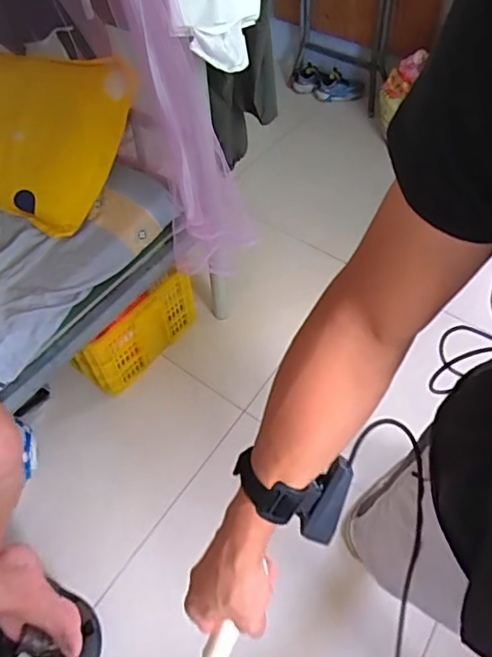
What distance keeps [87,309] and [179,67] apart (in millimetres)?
520

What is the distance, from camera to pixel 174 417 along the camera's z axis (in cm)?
162.1

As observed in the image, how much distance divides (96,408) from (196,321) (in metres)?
0.36

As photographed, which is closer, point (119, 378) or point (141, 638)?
point (141, 638)

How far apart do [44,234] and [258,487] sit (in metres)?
0.85

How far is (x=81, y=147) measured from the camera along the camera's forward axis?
4.053 ft

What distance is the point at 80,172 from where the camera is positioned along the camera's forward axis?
127.8 cm

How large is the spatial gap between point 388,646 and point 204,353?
2.711ft

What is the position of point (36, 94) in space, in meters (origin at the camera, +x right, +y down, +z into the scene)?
(-0.482, -0.538, 1.166)

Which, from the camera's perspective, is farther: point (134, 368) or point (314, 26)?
point (314, 26)

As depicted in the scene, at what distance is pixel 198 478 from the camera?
136.2cm

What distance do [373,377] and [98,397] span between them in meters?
1.26

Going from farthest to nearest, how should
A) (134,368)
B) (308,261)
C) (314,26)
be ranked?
(314,26), (308,261), (134,368)

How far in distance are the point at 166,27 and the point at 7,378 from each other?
2.275 ft

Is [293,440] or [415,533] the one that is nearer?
[293,440]

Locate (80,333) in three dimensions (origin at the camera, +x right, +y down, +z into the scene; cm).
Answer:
(-33.7, -0.1, 112.5)

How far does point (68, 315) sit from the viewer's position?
1.09 meters

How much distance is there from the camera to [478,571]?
1.436 feet

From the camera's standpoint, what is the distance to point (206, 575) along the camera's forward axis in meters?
0.54

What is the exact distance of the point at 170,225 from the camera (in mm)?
1205

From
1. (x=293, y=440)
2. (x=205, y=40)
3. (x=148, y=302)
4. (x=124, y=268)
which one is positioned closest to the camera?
(x=293, y=440)

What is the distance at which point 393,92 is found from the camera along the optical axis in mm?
1805

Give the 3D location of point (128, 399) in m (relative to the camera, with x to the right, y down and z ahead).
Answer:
(-0.330, 0.184, 1.589)
